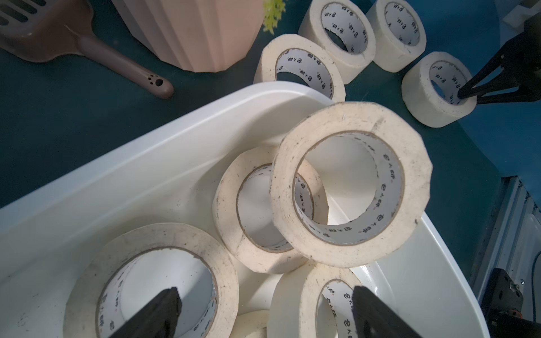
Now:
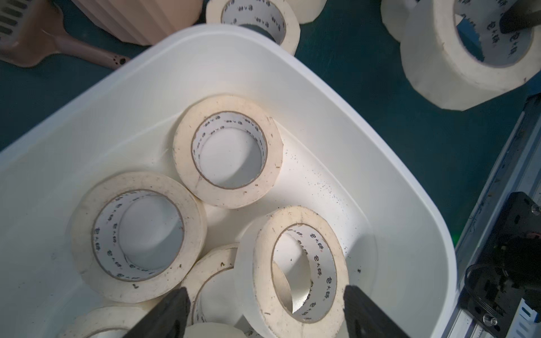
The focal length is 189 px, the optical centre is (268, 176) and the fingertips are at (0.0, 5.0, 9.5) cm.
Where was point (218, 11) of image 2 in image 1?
[274, 59]
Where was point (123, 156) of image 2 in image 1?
[151, 199]
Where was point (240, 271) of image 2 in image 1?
out of view
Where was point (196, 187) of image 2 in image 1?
[238, 248]
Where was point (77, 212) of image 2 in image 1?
[85, 273]
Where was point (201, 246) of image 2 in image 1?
[233, 324]
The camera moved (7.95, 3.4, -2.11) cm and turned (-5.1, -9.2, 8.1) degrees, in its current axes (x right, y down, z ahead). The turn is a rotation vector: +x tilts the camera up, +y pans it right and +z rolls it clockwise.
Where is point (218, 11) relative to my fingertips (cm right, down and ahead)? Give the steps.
Same point in image 1: (274, 59)
Lens distortion: small
With the camera's turn undone = (274, 59) rotated by (5.1, 9.2, -8.1) degrees = (287, 31)
Parallax in x = 287 − 218 = 69 px
Pixels from centre = 287 − 268 = 19 px
Depth = (focal length × move right − pixels from centre × move ahead) ÷ parallax = (189 × 7.95 − 19 × (-2.11)) ÷ 69 = (1502.55 − (-40.09)) ÷ 69 = 1542.64 ÷ 69 = 22.4 cm
Right of the camera ≈ -5.9 cm
Down from the camera ≈ -18.3 cm
Offset = (right, down, depth) − fingertips = (-5.9, -18.3, 22.4) − (0.0, 5.0, 9.5) = (-5.9, -23.3, 12.9) cm
Between the fingers? no
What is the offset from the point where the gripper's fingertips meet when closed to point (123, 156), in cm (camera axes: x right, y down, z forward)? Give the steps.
Same point in image 1: (151, 199)
Lens distortion: small
With the camera's turn undone = (151, 199) rotated by (5.1, 9.2, -8.1) degrees = (193, 194)
Parallax in x = 193 − 123 = 70 px
Pixels from centre = 193 − 268 = -75 px
Depth = (focal length × move right − pixels from centre × move ahead) ÷ parallax = (189 × 7.95 − (-75) × (-2.11)) ÷ 70 = (1502.55 − 158.25) ÷ 70 = 1344.3 ÷ 70 = 19.2 cm
Right of the camera = (x − centre x) × depth ÷ focal length = (123 − 268) × 19.2 ÷ 189 = -14.7 cm
Down from the camera = (y − centre y) × depth ÷ focal length = (156 − 176) × 19.2 ÷ 189 = -2.0 cm
Offset = (right, down, depth) − fingertips = (-14.7, -2.0, 19.2) − (0.0, 5.0, 9.5) = (-14.7, -7.0, 9.7) cm
Between the fingers? no
